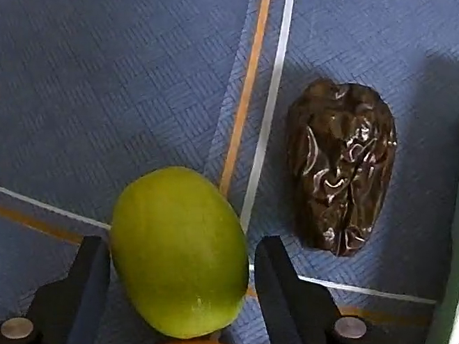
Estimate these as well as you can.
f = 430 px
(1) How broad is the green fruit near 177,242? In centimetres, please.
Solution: Something like 3.6 cm.
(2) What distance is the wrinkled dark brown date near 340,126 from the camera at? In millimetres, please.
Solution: Maybe 114 mm.
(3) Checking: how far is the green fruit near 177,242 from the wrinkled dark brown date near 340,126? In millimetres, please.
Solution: Roughly 55 mm in a straight line.
